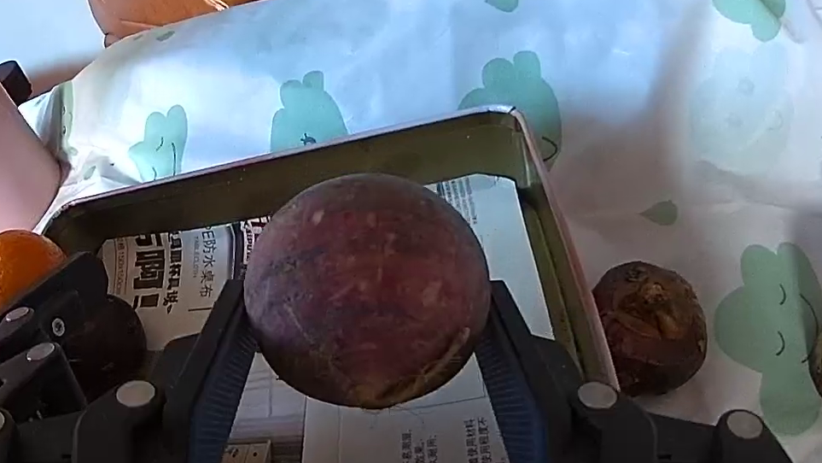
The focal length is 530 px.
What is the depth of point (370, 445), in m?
0.14
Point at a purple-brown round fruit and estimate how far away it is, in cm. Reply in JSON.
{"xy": [365, 279], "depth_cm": 8.9}
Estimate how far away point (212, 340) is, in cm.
8.8
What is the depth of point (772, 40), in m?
0.15
